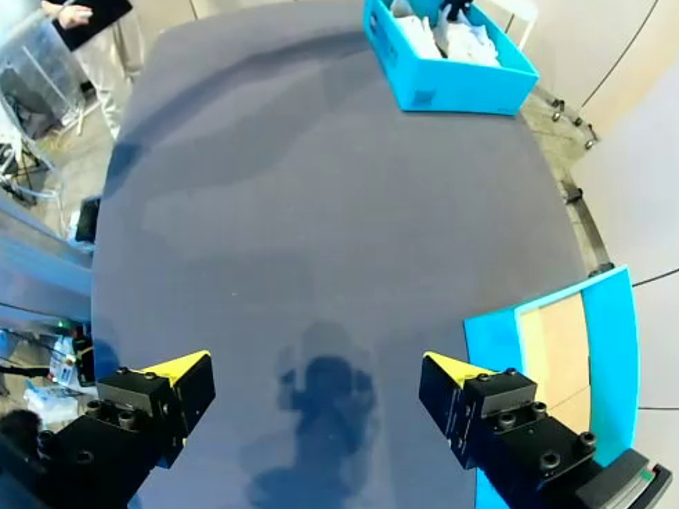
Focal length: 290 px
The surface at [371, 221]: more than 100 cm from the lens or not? no
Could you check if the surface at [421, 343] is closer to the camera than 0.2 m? no
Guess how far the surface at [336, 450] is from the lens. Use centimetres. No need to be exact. 36 cm
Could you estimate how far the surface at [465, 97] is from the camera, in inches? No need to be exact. 19 in
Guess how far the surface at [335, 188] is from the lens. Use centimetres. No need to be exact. 47 cm
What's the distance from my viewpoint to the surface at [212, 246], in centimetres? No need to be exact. 43 cm
